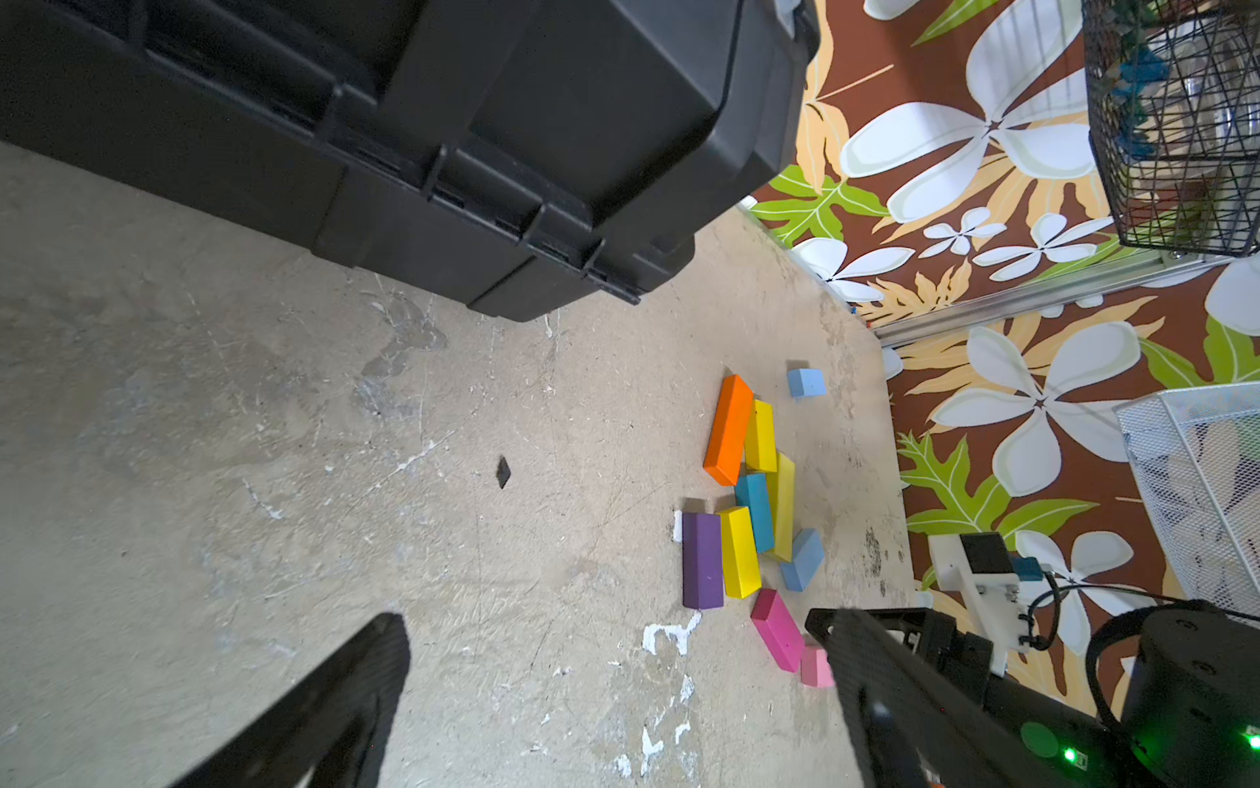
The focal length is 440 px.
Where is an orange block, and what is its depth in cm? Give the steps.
Position in the image: (724, 455)
Edge pixels: (718, 482), (740, 378)
Size in the image = √((740 − 718)² + (482 − 378)²) = 106 px
True size ≈ 9.1 cm
Distance = focal length × true size ÷ size in the image = 440 × 9.1 ÷ 106 = 37.8 cm
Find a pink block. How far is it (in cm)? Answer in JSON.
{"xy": [772, 619], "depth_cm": 36.1}
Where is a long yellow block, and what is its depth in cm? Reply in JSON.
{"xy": [781, 482], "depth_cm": 41.2}
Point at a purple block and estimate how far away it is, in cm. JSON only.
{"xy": [702, 526], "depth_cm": 32.0}
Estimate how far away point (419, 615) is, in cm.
19.6
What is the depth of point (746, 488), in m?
0.374
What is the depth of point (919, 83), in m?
0.402
